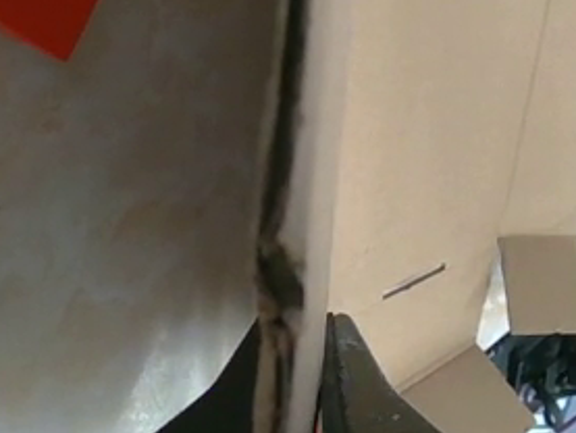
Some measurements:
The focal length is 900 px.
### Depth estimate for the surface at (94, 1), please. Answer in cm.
The surface at (94, 1) sits 22.3 centimeters from the camera.

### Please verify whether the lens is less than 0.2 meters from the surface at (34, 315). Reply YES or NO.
NO

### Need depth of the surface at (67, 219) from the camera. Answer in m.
The surface at (67, 219) is at a depth of 0.258 meters.

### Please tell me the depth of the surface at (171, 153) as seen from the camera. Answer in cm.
The range from the camera to the surface at (171, 153) is 28.5 centimeters.

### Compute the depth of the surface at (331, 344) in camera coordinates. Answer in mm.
Measured from the camera, the surface at (331, 344) is 126 millimeters away.

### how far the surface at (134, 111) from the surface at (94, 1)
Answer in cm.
Measured point to point, the surface at (134, 111) and the surface at (94, 1) are 4.8 centimeters apart.

